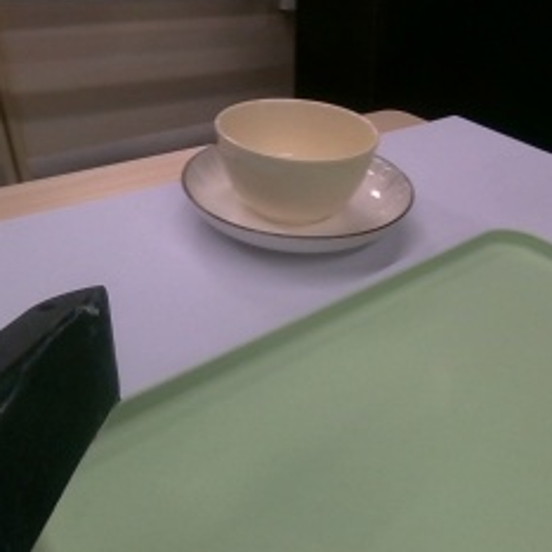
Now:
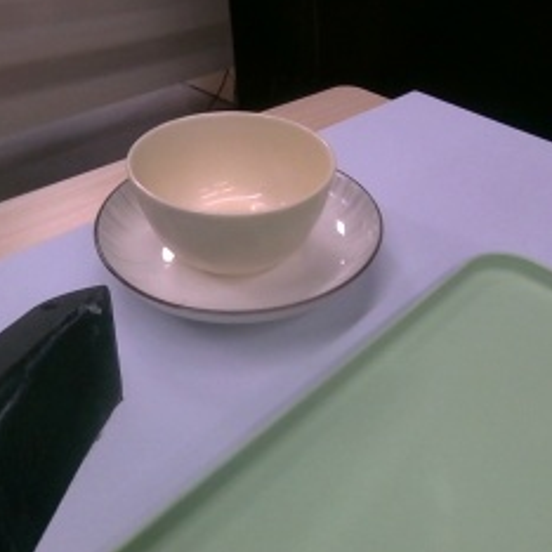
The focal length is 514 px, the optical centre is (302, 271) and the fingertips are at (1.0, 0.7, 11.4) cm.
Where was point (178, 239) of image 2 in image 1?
[250, 183]
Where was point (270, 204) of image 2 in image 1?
[324, 159]
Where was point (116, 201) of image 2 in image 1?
[200, 162]
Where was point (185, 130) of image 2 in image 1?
[262, 108]
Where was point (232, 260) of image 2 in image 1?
[288, 206]
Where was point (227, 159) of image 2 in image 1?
[293, 131]
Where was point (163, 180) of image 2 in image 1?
[245, 138]
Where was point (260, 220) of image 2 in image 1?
[316, 168]
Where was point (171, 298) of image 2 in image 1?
[240, 223]
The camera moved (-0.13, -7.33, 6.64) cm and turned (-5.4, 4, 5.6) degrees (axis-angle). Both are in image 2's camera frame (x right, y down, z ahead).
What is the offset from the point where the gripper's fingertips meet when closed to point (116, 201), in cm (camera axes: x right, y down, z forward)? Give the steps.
In image 1: (200, 162)
Lens distortion: small
With the camera's turn undone = (200, 162) rotated by (5.4, -4, -5.6) degrees = (146, 121)
Disparity in y = 121 − 201 = -80 px
Pixels from centre = 121 − 271 = -150 px
Depth = (focal length × move down − pixels from centre × move ahead) ÷ disparity = (514 × (-7.33) − (-150) × 6.64) ÷ (-80) = (-3767.62 − (-996)) ÷ (-80) = -2771.62 ÷ (-80) = 34.6 cm
Right of the camera = (x − centre x) × depth ÷ focal length = (116 − 302) × 34.6 ÷ 514 = -12.5 cm
Down from the camera = (y − centre y) × depth ÷ focal length = (201 − 271) × 34.6 ÷ 514 = -4.7 cm
From the fingertips = (right, down, depth) − fingertips = (-12.5, -4.7, 34.6) − (1.0, 0.7, 11.4) = (-13.5, -5.4, 23.2) cm
Between the fingers? no
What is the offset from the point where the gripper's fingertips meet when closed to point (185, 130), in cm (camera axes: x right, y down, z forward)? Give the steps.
In image 1: (262, 108)
Lens distortion: small
With the camera's turn undone = (262, 108) rotated by (5.4, -4, -5.6) degrees = (205, 58)
Disparity in y = 58 − 130 = -72 px
Pixels from centre = 58 − 271 = -213 px
Depth = (focal length × move down − pixels from centre × move ahead) ÷ disparity = (514 × (-7.33) − (-213) × 6.64) ÷ (-72) = (-3767.62 − (-1414.32)) ÷ (-72) = -2353.3 ÷ (-72) = 32.7 cm
Right of the camera = (x − centre x) × depth ÷ focal length = (185 − 302) × 32.7 ÷ 514 = -7.4 cm
Down from the camera = (y − centre y) × depth ÷ focal length = (130 − 271) × 32.7 ÷ 514 = -9.0 cm
From the fingertips = (right, down, depth) − fingertips = (-7.4, -9.0, 32.7) − (1.0, 0.7, 11.4) = (-8.4, -9.7, 21.3) cm
Between the fingers? no
